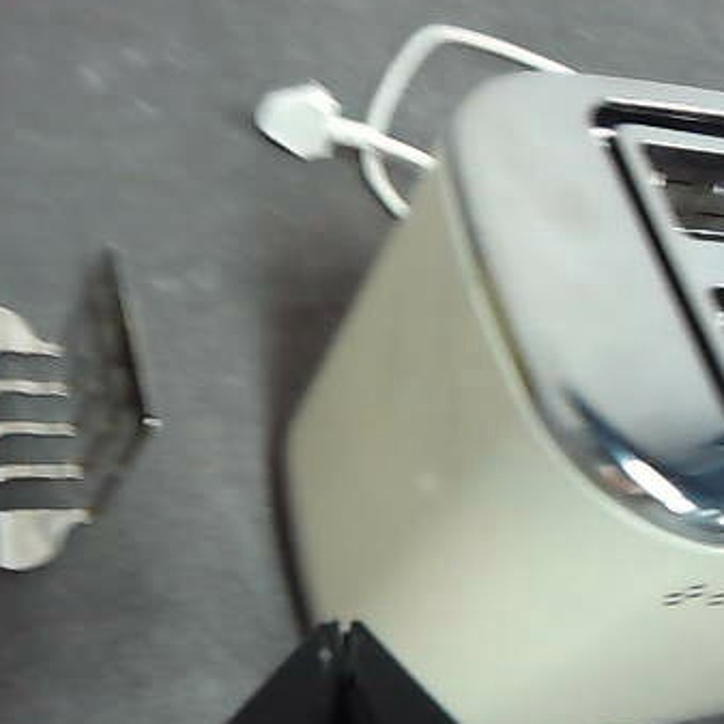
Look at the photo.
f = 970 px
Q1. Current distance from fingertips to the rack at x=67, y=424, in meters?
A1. 0.267 meters

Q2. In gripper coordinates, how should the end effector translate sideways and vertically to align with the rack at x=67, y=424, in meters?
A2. left: 0.105 meters, down: 0.048 meters

